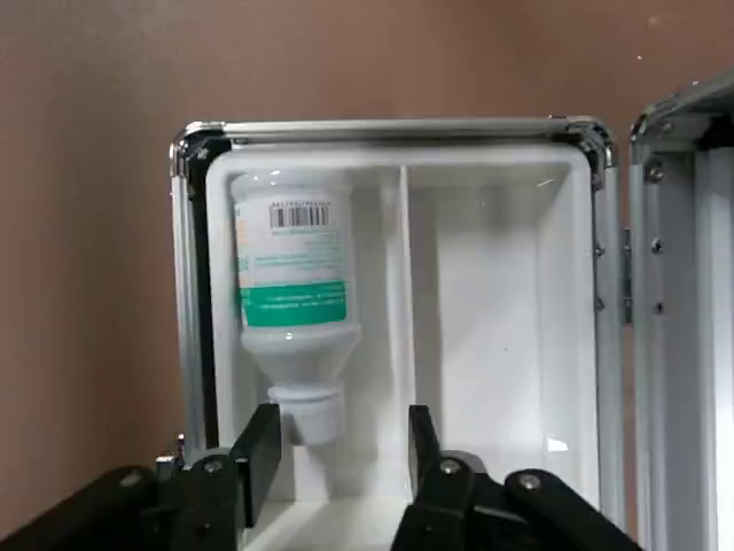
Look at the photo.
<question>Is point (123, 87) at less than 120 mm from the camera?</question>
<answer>Nope</answer>
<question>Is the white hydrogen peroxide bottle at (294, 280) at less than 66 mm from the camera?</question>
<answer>Nope</answer>
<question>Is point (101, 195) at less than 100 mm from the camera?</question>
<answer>Nope</answer>
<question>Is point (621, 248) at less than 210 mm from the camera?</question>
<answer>Yep</answer>
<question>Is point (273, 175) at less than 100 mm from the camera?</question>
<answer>Nope</answer>
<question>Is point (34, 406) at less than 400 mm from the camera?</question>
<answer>Yep</answer>
